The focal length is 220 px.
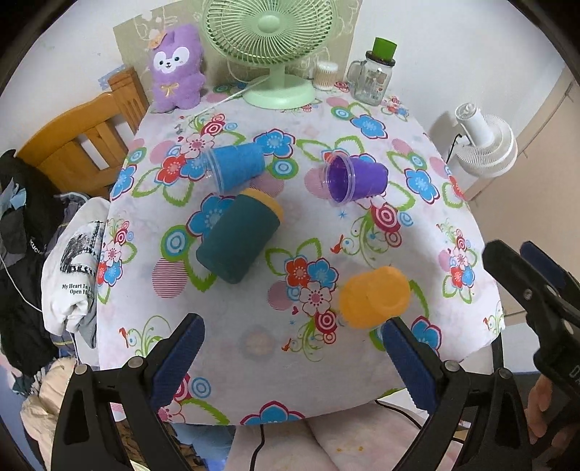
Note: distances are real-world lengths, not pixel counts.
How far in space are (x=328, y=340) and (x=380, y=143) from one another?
40.1 cm

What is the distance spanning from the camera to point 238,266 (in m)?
0.250

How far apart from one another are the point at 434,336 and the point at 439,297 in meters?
0.063

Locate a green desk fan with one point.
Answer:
[272,47]

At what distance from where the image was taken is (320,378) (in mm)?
249

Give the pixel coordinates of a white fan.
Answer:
(486, 144)

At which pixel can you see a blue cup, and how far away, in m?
(237, 167), 0.293 m

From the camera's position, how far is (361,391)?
244 mm

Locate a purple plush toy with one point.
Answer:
[178,69]

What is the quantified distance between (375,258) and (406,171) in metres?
0.215

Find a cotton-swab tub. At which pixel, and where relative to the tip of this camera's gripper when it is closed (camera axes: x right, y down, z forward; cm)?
(325, 75), offset (8.5, -48.8, 30.2)

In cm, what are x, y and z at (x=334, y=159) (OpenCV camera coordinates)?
(6.5, -14.3, 32.0)

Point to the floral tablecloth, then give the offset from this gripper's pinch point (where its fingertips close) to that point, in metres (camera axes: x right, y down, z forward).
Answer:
(253,344), offset (-0.048, 0.081, 0.130)

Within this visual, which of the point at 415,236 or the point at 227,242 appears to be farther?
the point at 415,236

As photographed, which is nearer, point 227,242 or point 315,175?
point 227,242

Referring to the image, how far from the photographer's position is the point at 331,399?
0.239 metres

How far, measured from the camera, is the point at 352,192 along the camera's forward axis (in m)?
0.287

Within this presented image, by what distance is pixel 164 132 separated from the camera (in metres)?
0.391

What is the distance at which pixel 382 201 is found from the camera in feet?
1.155

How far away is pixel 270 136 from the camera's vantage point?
0.389 m

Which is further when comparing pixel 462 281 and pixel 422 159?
pixel 422 159

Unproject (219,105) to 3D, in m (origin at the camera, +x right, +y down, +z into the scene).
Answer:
(-0.174, -0.350, 0.428)

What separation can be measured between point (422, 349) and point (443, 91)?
0.930 meters
